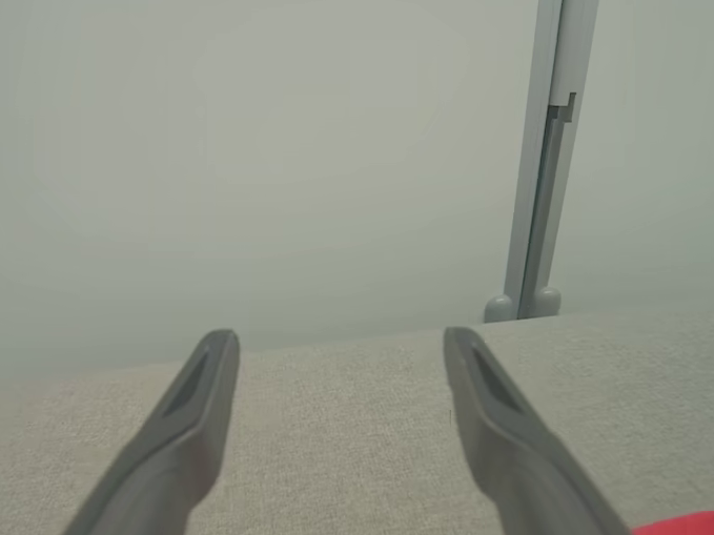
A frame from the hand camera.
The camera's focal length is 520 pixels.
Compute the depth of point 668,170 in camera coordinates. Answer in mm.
698 mm

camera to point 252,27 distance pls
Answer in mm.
530 mm

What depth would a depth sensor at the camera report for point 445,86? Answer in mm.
597 mm

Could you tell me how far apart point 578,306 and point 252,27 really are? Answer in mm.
576 mm

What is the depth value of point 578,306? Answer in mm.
761 mm

